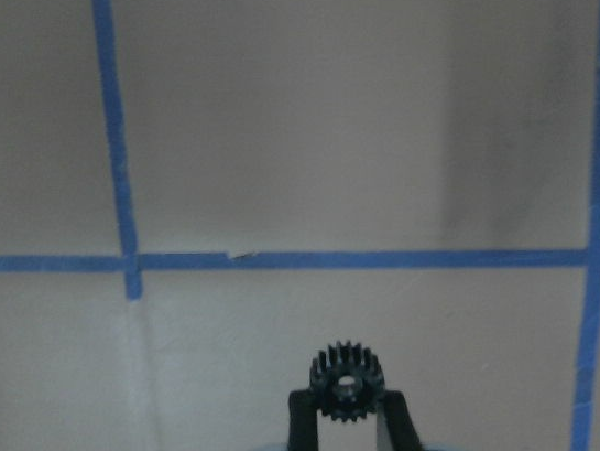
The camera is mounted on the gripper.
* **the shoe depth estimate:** Can't see any shoe.
